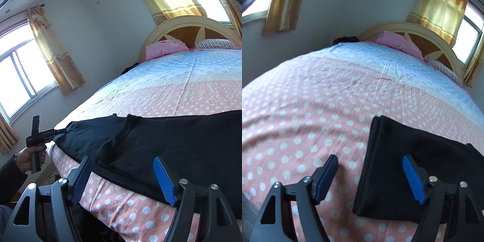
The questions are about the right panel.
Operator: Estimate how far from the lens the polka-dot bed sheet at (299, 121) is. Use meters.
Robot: about 0.14m
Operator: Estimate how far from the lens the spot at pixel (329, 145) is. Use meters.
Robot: about 0.13m
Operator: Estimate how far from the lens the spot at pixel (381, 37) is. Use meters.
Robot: about 1.09m
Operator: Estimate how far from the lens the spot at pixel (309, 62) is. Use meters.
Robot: about 0.29m
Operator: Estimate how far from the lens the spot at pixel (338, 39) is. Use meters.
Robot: about 1.23m
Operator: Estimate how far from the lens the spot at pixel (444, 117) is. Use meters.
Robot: about 0.26m
